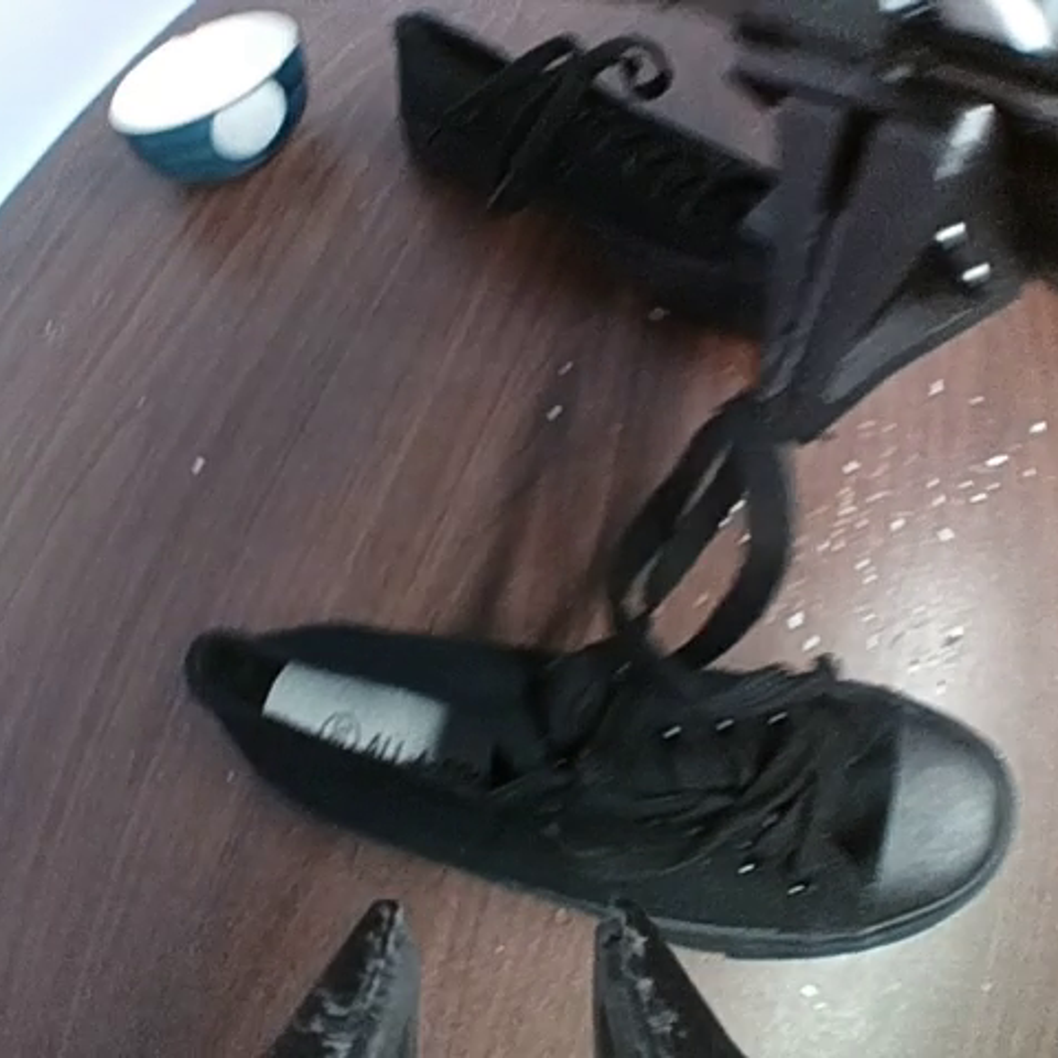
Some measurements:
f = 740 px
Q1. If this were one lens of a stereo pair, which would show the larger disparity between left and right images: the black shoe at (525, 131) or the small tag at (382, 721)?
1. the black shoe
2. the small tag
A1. 2. the small tag

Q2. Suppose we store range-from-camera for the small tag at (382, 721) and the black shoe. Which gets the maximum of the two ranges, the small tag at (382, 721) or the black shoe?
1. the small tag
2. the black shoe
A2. 2. the black shoe

